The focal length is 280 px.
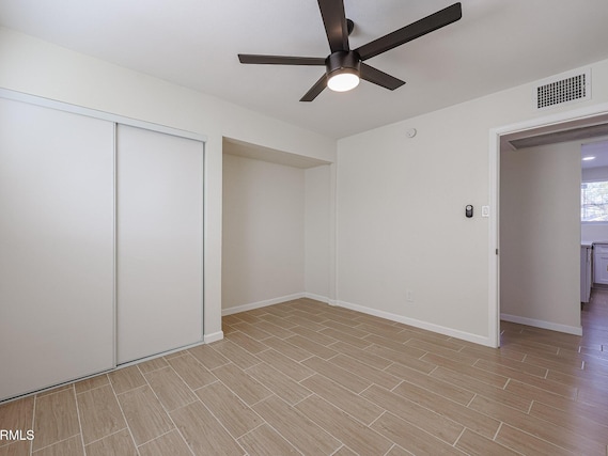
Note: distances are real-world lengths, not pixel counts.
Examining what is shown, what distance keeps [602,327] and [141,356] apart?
5224 millimetres

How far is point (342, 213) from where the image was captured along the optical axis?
4320 millimetres

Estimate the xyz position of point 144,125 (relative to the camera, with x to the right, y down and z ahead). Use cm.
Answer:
(-144, -93, 248)

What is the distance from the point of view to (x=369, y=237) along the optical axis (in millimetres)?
3984

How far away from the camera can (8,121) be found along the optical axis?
6.19 ft

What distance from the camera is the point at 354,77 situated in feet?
5.95

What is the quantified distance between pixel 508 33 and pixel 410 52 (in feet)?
2.07

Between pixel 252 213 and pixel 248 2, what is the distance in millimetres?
2836

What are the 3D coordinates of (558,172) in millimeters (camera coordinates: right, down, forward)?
(3070, -673, 3415)

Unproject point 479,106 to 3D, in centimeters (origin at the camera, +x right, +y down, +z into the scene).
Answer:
(185, -129, 297)

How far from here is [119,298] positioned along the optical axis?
2.38 metres

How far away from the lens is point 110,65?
7.54 ft

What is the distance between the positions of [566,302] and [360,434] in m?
3.25

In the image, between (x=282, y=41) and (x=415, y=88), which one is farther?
(x=415, y=88)

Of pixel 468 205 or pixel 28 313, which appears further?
pixel 468 205

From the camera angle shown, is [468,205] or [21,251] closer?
[21,251]

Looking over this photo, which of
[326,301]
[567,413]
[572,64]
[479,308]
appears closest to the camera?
[567,413]

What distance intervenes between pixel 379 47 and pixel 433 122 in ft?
6.47

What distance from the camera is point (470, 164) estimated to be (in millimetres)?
3046

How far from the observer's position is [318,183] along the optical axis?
4.70 meters

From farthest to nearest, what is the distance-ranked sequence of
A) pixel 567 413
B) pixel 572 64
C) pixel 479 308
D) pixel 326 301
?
pixel 326 301 > pixel 479 308 > pixel 572 64 > pixel 567 413

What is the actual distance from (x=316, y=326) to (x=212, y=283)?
1406 mm

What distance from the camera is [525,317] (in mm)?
3646
